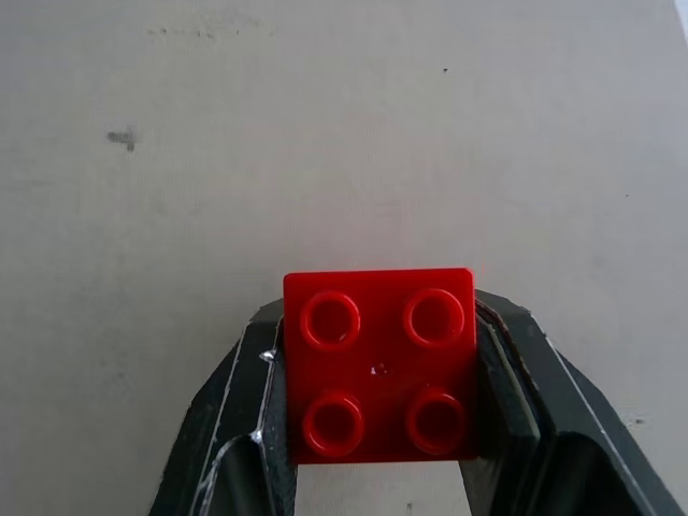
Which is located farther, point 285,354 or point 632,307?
point 632,307

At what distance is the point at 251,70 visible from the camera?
129mm

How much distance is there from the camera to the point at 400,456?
0.230ft

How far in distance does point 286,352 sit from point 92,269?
0.249ft

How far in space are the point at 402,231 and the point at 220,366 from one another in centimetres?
7.1

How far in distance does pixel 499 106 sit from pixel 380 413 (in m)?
0.104

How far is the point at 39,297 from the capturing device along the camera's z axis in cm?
11.5

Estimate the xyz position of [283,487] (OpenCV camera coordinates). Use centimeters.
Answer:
(-0.9, 3.7, 6.7)

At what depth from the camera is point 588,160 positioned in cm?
12.9

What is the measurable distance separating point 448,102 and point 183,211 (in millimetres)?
86

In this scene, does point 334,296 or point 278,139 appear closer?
point 334,296

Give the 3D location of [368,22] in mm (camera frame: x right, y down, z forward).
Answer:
(10, -74, 133)

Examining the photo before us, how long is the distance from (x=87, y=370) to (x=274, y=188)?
7.0 cm

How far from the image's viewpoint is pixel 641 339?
0.120m

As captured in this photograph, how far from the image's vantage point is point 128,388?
0.108 meters

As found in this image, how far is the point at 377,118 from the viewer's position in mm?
128

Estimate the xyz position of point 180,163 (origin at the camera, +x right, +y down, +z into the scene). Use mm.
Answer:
(-46, -27, 123)

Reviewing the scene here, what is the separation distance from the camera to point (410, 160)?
0.413 ft

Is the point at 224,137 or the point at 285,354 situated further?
the point at 224,137

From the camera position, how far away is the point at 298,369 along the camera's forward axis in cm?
7.1
